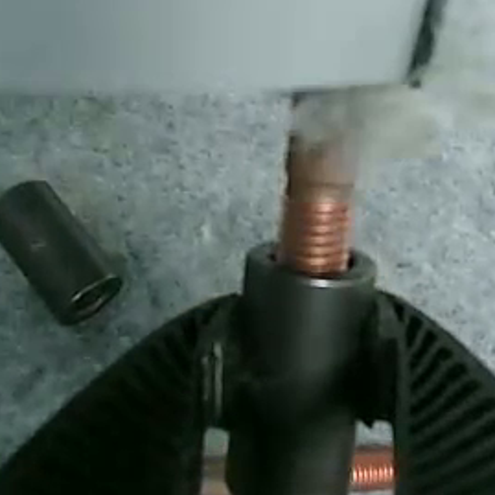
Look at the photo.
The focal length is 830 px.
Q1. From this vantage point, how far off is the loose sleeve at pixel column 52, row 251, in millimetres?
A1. 199

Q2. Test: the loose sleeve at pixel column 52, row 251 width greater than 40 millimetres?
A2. no

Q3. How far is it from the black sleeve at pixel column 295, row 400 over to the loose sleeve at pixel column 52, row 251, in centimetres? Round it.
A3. 11

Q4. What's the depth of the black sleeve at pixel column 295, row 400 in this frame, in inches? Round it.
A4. 4

